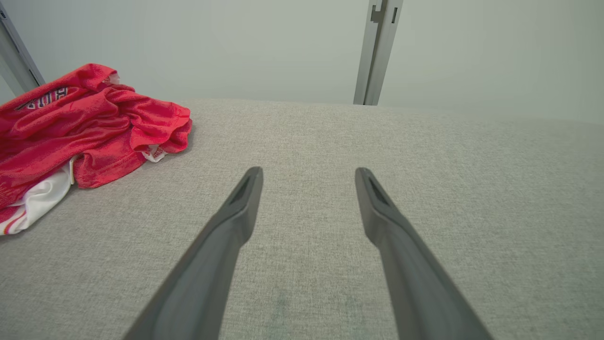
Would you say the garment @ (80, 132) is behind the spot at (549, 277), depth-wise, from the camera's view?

yes

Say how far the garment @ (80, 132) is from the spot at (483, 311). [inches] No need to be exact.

15 in or so.

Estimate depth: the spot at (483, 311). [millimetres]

I'd say 154 mm.

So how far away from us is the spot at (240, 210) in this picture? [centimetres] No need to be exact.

8 cm, roughly.

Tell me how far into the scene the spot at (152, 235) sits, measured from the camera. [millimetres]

192 mm.

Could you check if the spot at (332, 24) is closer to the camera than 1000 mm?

yes

